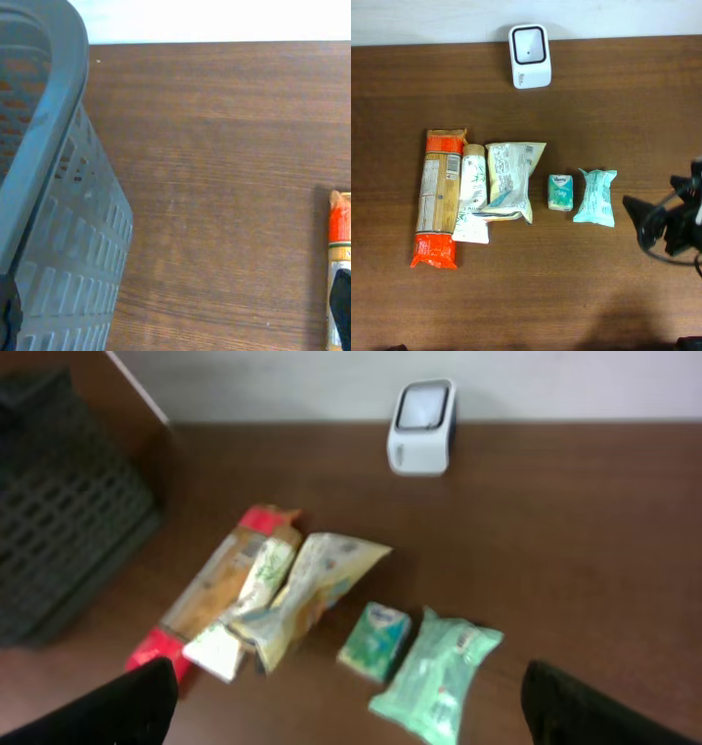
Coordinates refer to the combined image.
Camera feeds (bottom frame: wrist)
To fit around the green box at pixel (x=376, y=640), the fingers should spread 2 inches.
Measured from the camera, the scanner at pixel (x=421, y=425) is 21 inches away.
The real-world length of the green box at pixel (x=376, y=640) comes to approximately 3 inches.
Of the wipes pack at pixel (x=438, y=675) and the green box at pixel (x=376, y=640), the one farther from the camera is the green box.
Straight-line distance, the scanner at pixel (x=421, y=425) to the wipes pack at pixel (x=438, y=675): 14 inches.
